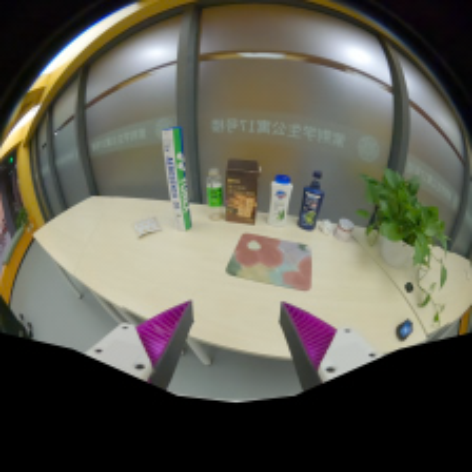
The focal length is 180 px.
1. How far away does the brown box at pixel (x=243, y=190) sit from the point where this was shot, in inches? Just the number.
25.7
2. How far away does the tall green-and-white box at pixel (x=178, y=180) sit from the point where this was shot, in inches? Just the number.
22.3
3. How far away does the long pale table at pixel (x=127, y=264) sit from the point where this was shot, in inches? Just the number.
21.7
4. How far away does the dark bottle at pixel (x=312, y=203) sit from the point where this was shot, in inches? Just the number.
25.0
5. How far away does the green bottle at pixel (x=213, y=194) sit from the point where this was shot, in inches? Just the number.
27.2
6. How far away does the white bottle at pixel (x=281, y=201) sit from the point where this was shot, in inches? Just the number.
26.1
